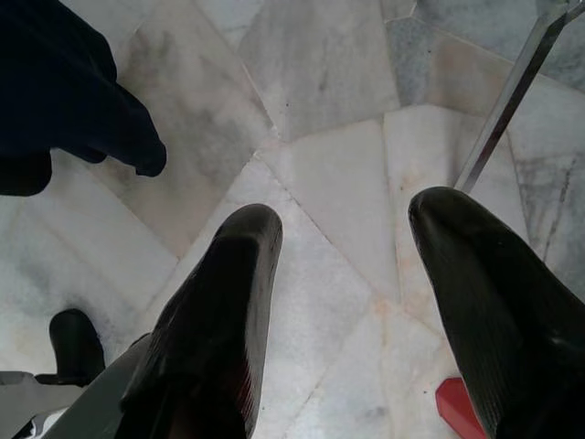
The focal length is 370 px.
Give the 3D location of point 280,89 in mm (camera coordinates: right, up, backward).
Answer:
(-23, 216, -654)

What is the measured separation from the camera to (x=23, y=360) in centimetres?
60.1

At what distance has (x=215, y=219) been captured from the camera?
0.635 metres

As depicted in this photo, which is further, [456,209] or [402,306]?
[402,306]

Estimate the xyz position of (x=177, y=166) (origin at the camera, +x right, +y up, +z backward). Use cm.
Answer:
(-19.9, 7.7, -63.7)

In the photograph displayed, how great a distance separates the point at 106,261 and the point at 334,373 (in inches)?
16.90

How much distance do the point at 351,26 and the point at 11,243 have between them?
692 mm

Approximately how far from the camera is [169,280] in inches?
24.55

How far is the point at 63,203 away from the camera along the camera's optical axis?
2.029 ft

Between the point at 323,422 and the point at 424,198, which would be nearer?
the point at 424,198

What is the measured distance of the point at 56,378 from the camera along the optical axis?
1.706ft

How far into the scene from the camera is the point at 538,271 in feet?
0.209

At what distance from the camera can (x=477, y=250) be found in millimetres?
70

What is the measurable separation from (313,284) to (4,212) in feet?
1.736

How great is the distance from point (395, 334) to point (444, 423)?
0.179m

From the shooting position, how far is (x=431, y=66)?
670mm

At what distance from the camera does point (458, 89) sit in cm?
66.9

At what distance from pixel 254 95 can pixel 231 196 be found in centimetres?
18.1

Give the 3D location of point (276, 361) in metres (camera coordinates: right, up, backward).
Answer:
(-0.029, -0.254, -0.624)

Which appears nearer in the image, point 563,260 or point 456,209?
point 456,209

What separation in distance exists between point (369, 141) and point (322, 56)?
6.86 inches
